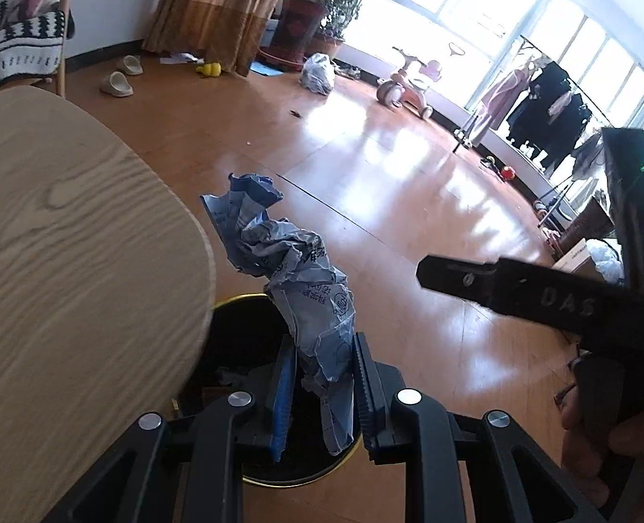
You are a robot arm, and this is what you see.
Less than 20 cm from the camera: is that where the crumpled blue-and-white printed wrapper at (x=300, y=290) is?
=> Yes
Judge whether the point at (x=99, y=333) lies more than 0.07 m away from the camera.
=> Yes
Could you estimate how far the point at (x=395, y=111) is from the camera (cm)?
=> 221.0 cm
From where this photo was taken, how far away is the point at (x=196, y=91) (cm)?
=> 120.3 cm
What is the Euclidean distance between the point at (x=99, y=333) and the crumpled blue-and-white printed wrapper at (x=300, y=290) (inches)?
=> 4.0 in
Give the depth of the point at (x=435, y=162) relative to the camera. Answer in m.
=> 1.787 m
